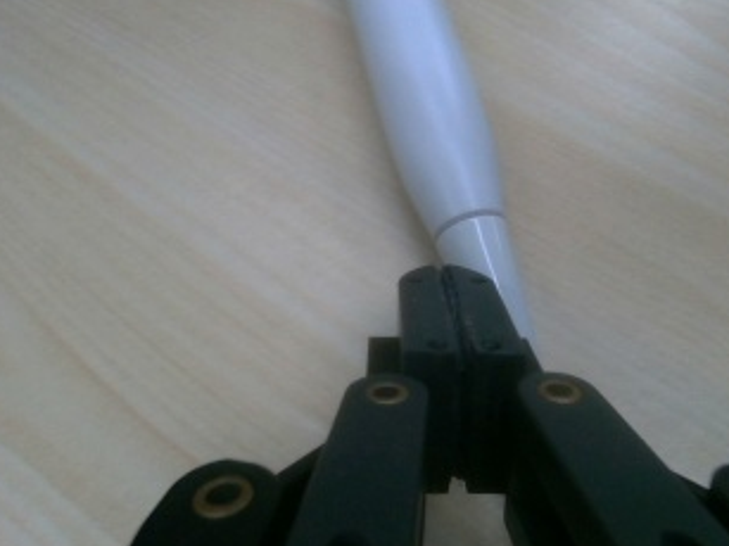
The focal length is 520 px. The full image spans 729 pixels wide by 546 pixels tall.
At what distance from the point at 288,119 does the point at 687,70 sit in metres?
0.12

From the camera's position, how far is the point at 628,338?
0.12m

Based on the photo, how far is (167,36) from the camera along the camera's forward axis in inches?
6.34

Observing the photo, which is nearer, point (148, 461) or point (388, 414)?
point (388, 414)

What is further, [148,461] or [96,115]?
[96,115]

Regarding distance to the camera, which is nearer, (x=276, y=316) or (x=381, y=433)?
(x=381, y=433)

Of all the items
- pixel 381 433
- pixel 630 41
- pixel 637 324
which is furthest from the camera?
pixel 630 41

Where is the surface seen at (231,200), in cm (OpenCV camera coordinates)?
(-3.4, -1.9, 13.7)

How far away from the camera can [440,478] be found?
0.247ft

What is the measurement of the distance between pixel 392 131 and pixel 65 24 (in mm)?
114

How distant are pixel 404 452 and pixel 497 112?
0.367 ft

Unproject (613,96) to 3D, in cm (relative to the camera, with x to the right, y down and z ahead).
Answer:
(7.1, -5.0, 14.3)

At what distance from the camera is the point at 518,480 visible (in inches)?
2.79

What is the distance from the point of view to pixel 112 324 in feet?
0.41

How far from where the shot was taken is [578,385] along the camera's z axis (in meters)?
0.07

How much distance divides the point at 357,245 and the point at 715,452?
3.64 inches

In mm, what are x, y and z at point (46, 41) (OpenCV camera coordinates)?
(-97, -71, 163)

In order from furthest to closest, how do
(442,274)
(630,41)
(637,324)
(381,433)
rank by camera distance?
(630,41) > (637,324) > (442,274) > (381,433)

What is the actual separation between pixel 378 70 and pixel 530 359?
3.54 inches

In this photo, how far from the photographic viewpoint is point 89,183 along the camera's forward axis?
14.2cm

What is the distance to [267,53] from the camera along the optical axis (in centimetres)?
15.6

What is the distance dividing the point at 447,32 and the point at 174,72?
8.1cm

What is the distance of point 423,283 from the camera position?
93 millimetres
